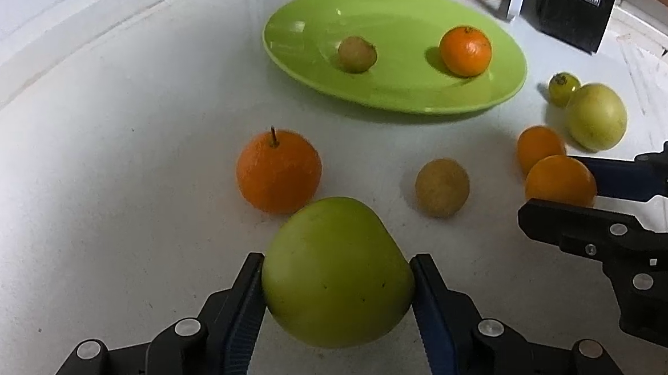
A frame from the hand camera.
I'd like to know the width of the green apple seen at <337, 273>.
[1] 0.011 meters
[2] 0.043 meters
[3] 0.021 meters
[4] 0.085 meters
2
